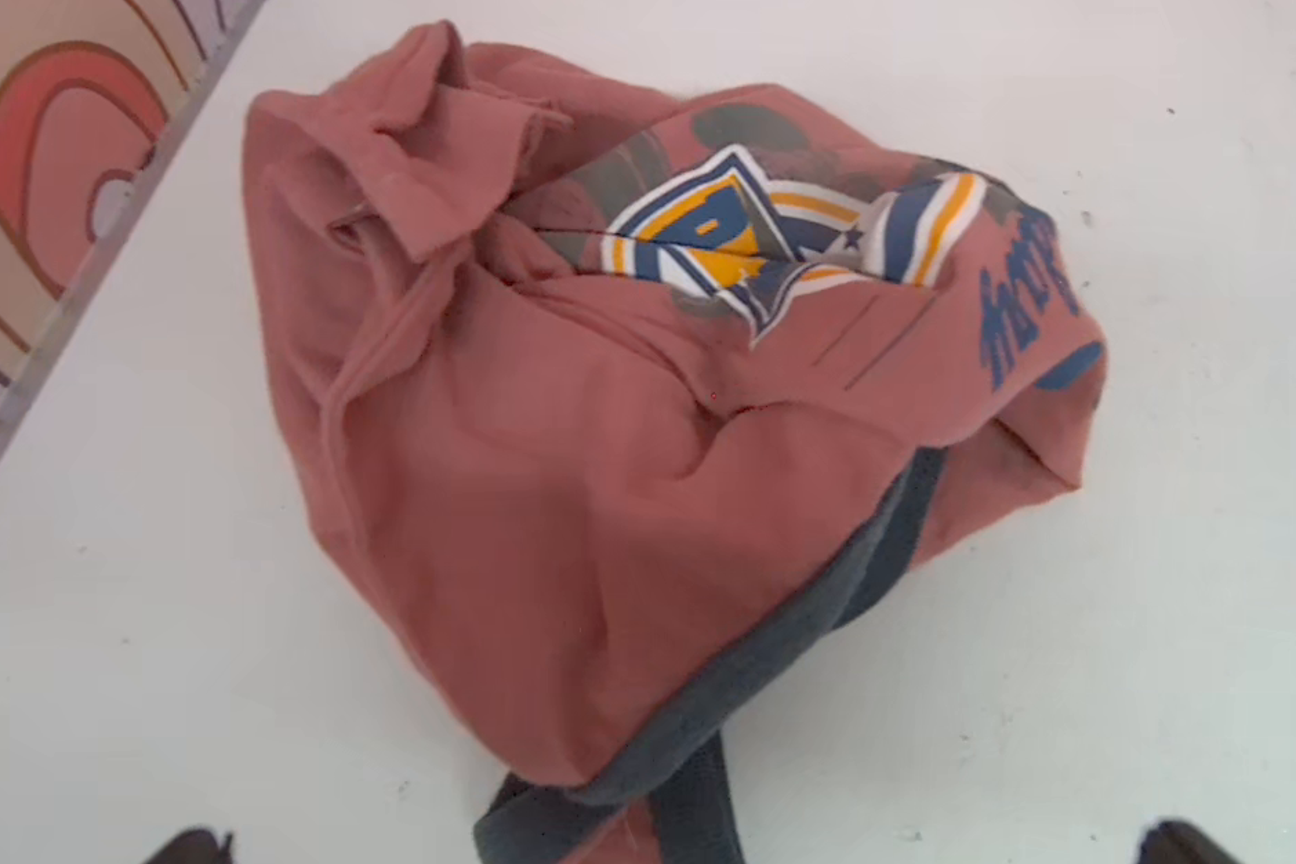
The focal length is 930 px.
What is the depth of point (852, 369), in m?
0.18
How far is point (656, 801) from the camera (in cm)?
21.7
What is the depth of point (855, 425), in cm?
18.2
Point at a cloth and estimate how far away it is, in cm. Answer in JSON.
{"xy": [676, 358], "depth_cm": 22.4}
